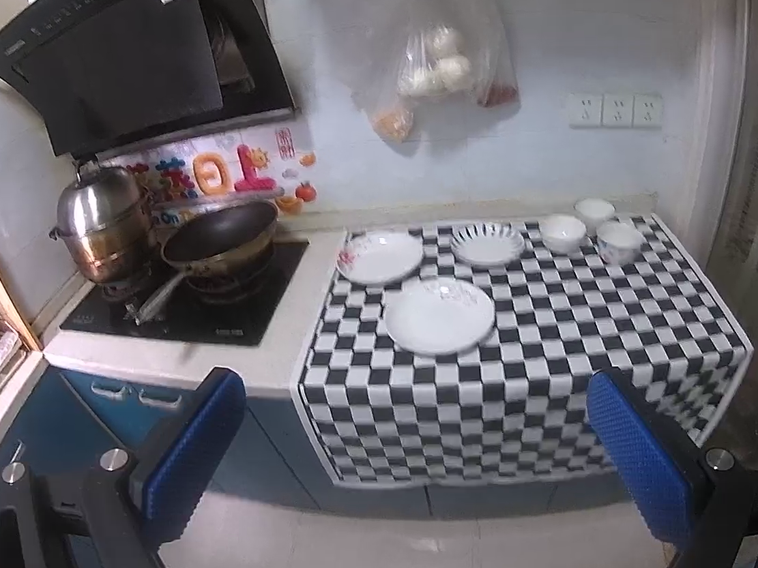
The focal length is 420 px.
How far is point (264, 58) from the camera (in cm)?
74.6
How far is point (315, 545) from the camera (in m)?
0.98
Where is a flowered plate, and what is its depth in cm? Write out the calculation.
Location: (381, 256)
Endpoints: (338, 258), (422, 258)
Span in the image = 422 - 338 = 84 px
Actual span ≈ 19.6 cm
Distance = focal length × actual span / span in the image = 420 × 19.6 / 84 = 98.0 cm
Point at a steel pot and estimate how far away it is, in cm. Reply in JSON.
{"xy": [101, 221], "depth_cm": 75.2}
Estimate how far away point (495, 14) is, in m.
0.75
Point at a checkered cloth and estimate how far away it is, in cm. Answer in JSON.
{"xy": [582, 330], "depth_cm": 67.9}
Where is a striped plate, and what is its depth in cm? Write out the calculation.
Location: (488, 245)
Endpoints: (451, 246), (525, 246)
Span in the image = 525 - 451 = 74 px
Actual span ≈ 16.8 cm
Distance = focal length × actual span / span in the image = 420 × 16.8 / 74 = 95.4 cm
